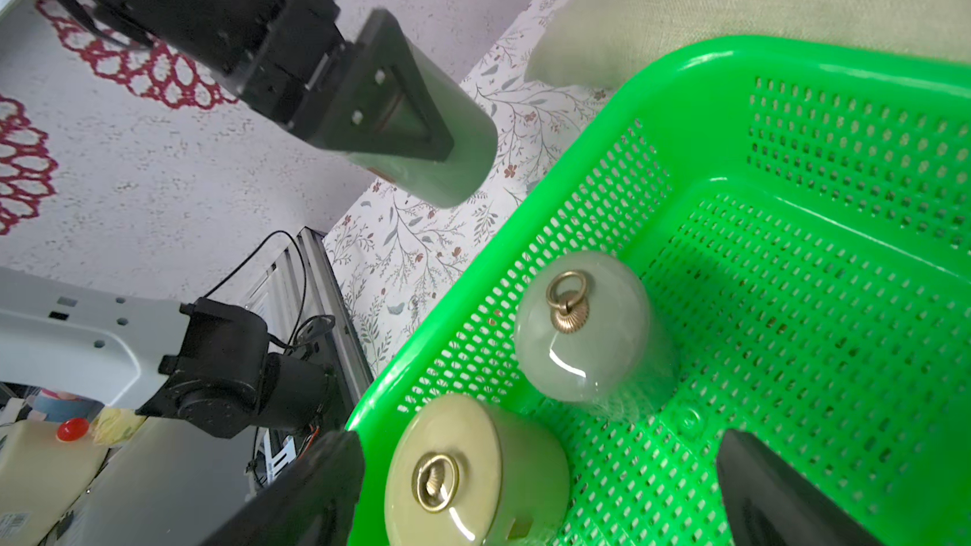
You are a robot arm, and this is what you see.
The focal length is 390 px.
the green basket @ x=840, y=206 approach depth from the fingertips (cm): 16.5
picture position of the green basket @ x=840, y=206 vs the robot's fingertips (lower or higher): higher
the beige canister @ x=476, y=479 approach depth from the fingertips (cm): 6.1
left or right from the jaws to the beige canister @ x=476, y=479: left
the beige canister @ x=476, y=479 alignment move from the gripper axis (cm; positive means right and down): [-3.3, 10.2]
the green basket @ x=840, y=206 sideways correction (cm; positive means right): 18.9
